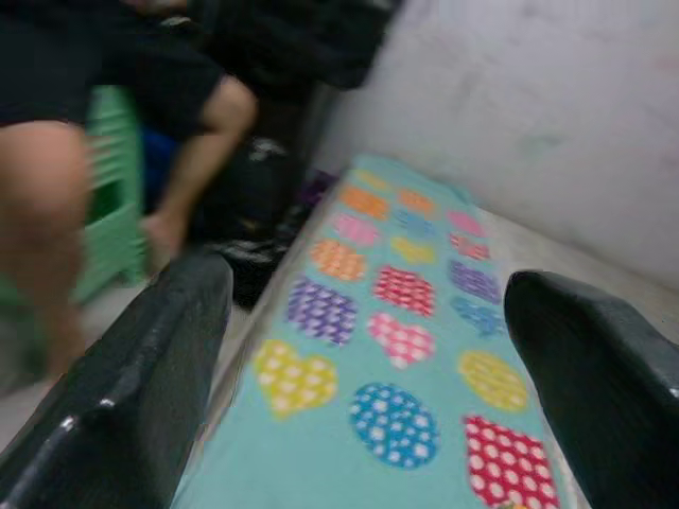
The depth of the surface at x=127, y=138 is 0.890m.
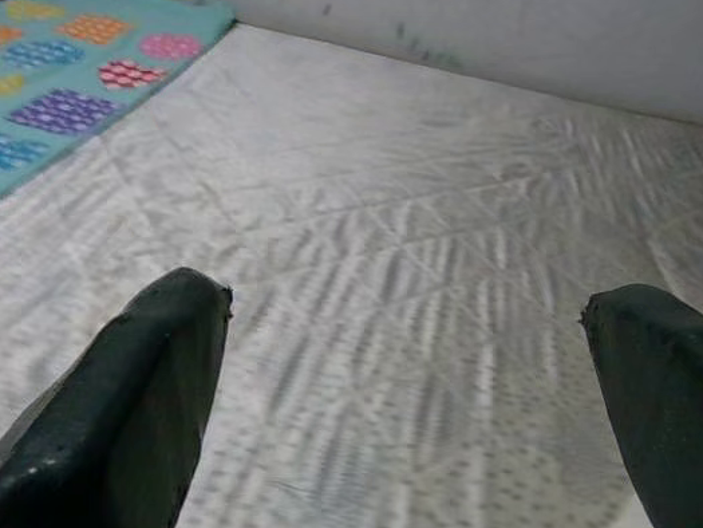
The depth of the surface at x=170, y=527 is 0.076m.
